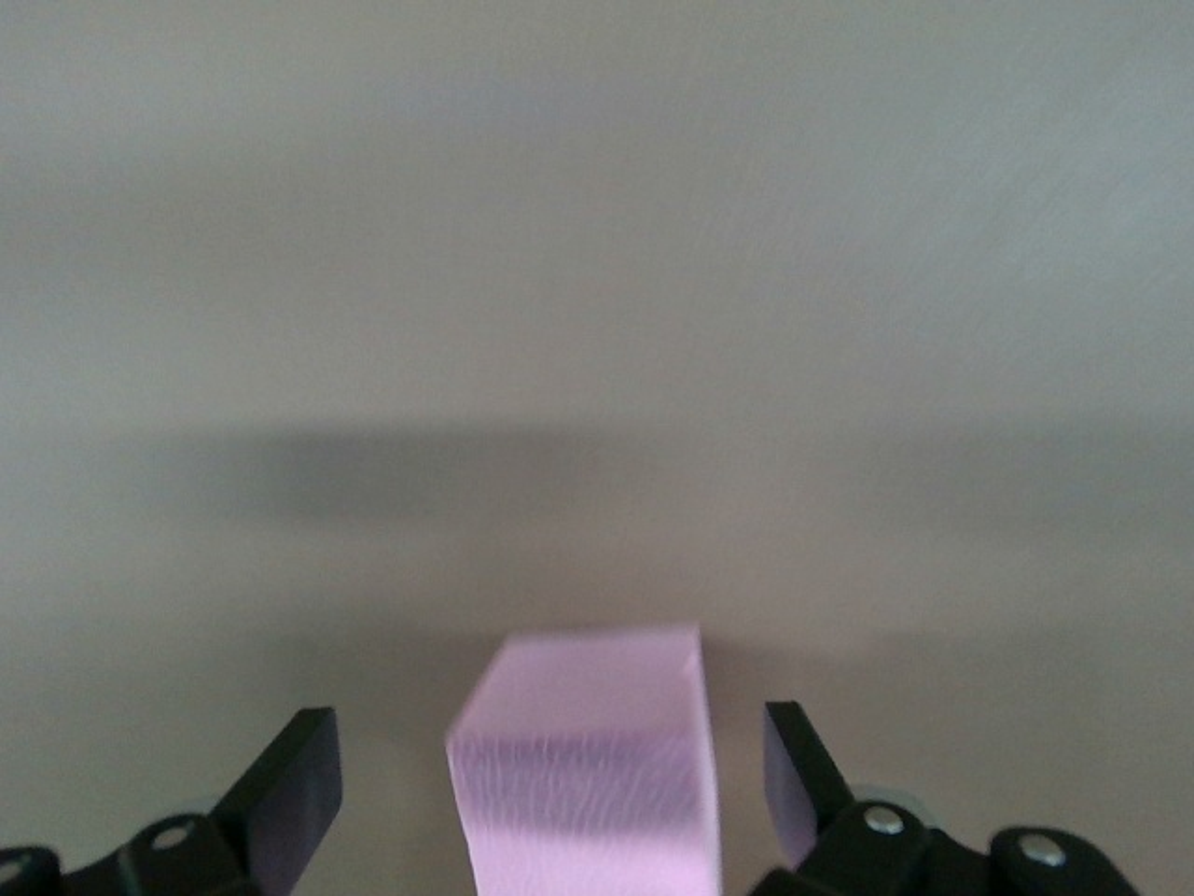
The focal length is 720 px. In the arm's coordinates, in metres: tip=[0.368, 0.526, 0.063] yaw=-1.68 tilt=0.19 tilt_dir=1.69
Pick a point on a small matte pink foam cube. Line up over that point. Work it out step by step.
Small matte pink foam cube: at (579, 742)
Spot straight below the gripper: (554, 713)
Gap right in the image: about 0.007 m
Gap up in the image: about -0.001 m
Image right, in the arm's axes = (cos(yaw), sin(yaw)) = (cos(-1.68), sin(-1.68)) = (-0.109, -0.994)
Image up, in the arm's axes = (-sin(yaw), cos(yaw)) = (0.994, -0.109)
Move = gap right * image right + gap up * image up = 0.007 * (-0.109, -0.994) + (-0.001) * (0.994, -0.109) = (-0.002, -0.007) m
Target = tip + move = (0.368, 0.526) + (-0.002, -0.007) = (0.366, 0.519) m
Distance to move = sqrt((-0.002)^2 + (-0.007)^2) = 0.007 m
Lined up already (within 0.02 m)? 0.007 < 0.02, so yes
